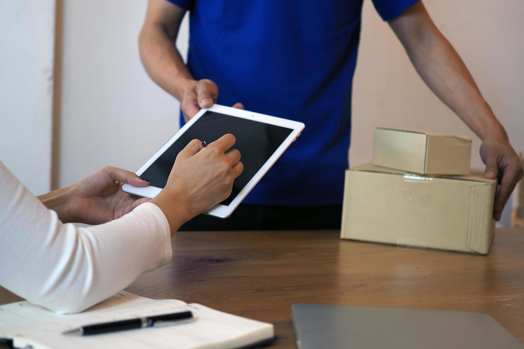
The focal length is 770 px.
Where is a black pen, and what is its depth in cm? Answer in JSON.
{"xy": [133, 324], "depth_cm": 75.7}
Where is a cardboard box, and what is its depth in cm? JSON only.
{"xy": [419, 208], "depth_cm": 111.9}
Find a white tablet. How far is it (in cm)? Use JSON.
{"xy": [208, 130], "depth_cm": 107.8}
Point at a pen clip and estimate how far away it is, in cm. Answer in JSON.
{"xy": [171, 322], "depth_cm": 76.8}
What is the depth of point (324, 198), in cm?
134.4
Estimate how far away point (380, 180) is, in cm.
113.2
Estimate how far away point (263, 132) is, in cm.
106.1
